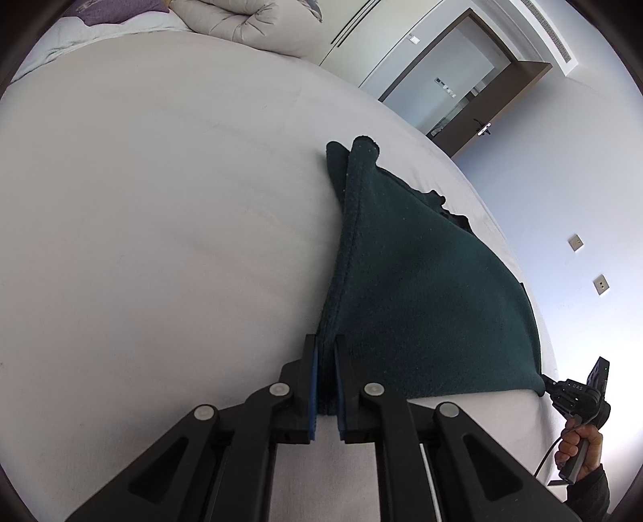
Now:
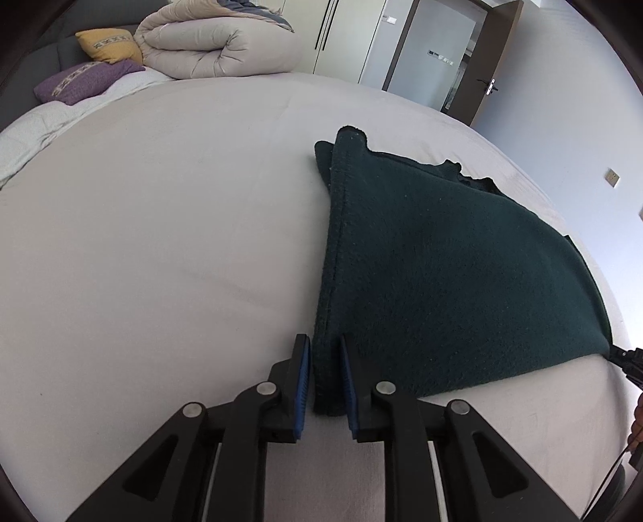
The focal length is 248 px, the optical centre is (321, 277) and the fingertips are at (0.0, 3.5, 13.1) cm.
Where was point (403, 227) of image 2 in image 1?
[399, 248]
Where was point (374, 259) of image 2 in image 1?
[374, 272]
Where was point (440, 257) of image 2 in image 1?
[422, 282]
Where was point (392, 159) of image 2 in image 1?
[392, 178]
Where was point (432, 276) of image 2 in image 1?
[415, 297]
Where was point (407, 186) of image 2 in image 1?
[405, 210]
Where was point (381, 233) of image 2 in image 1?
[382, 250]
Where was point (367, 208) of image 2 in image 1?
[373, 223]
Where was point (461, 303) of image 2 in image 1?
[433, 325]
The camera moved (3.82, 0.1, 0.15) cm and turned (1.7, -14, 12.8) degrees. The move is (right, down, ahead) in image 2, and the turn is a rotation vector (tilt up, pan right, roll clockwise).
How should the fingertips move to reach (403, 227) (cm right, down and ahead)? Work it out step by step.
Match in image 1: (399, 248)
Lens distortion: small
Without the rotation = (399, 248) rotated by (-1.7, 14, -12.8) degrees = (463, 227)
Disparity in x = 463 - 403 = 60 px
Pixels from centre = 463 - 321 = 142 px
Depth = (focal length · move right - pixels from centre · move ahead) / disparity = (248 · 3.82 - 142 · 0.15) / 60 = (947.36 - 21.3) / 60 = 926.06 / 60 = 15.4 cm
Right of the camera ≈ 5.4 cm
Down from the camera ≈ -3.3 cm
From the fingertips = (right, down, depth) - fingertips = (5.4, -3.3, 15.4) - (0.0, 3.5, 13.1) = (5.4, -6.8, 2.3) cm
Between the fingers? no
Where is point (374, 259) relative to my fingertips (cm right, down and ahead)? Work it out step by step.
Match in image 1: (374, 272)
Lens distortion: small
Without the rotation = (374, 272) rotated by (-1.7, 14, -12.8) degrees = (440, 259)
Disparity in x = 440 - 374 = 66 px
Pixels from centre = 440 - 321 = 119 px
Depth = (focal length · move right - pixels from centre · move ahead) / disparity = (248 · 3.82 - 119 · 0.15) / 66 = (947.36 - 17.85) / 66 = 929.51 / 66 = 14.1 cm
Right of the camera = (x - centre x) · depth / focal length = (374 - 321) · 14.1 / 248 = 3.0 cm
Down from the camera = (y - centre y) · depth / focal length = (259 - 277) · 14.1 / 248 = -1.0 cm
From the fingertips = (right, down, depth) - fingertips = (3.0, -1.0, 14.1) - (0.0, 3.5, 13.1) = (3.0, -4.5, 1.0) cm
Between the fingers? no
